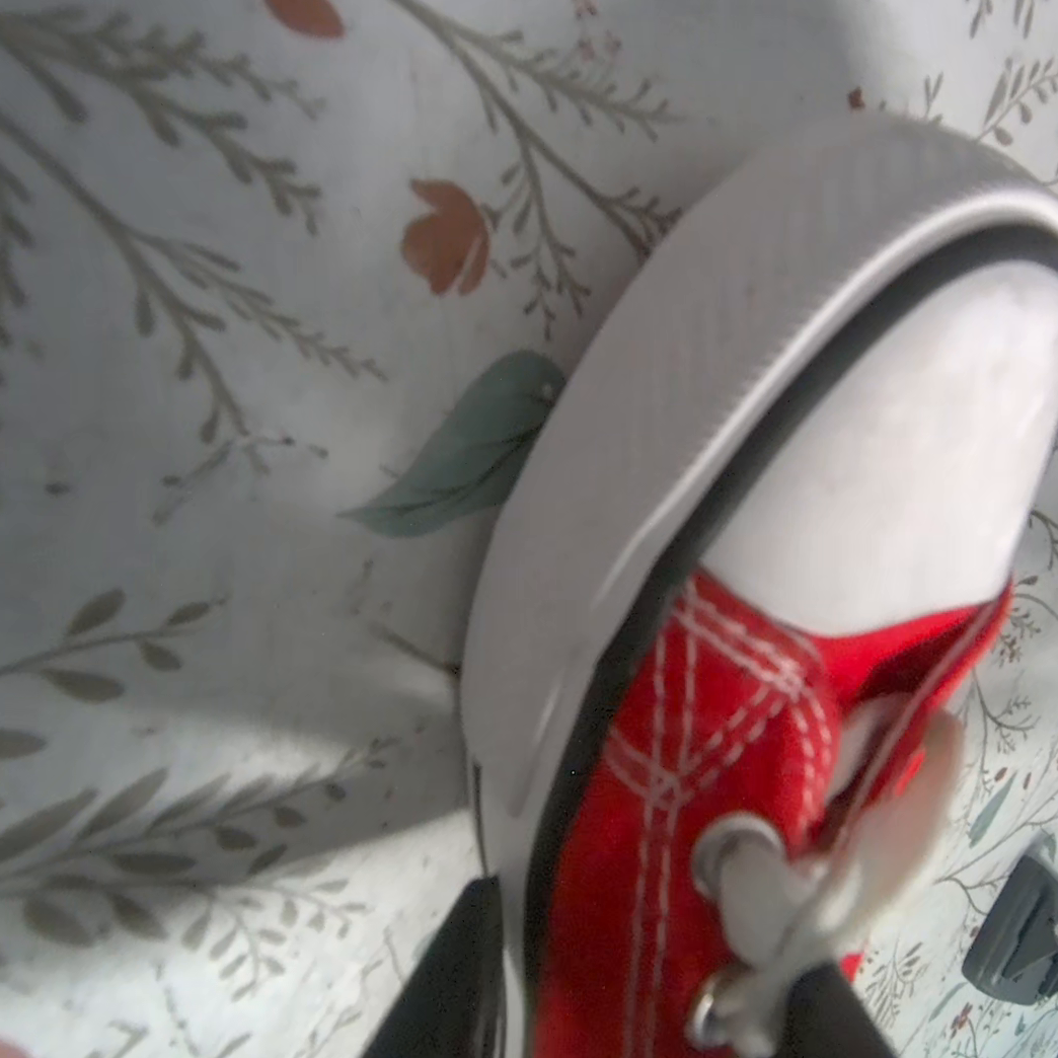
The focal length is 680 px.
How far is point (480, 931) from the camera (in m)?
0.083
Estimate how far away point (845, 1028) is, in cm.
6.8
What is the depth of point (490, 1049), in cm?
8.5
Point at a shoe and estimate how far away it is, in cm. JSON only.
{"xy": [739, 605], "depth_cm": 7.5}
